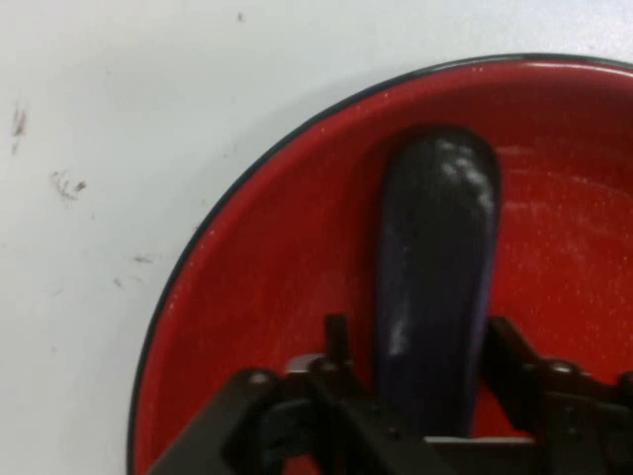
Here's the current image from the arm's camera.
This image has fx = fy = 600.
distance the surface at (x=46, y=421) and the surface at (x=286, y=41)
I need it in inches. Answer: Just about 6.6 inches.
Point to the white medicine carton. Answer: I don't see a white medicine carton.
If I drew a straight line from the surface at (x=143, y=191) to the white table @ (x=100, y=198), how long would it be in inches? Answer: 0.7 inches
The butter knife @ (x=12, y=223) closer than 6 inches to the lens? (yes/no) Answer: I don't see the butter knife anywhere in the frame.
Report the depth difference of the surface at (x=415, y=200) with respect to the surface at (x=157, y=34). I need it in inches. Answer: I'd say -1.6 inches.
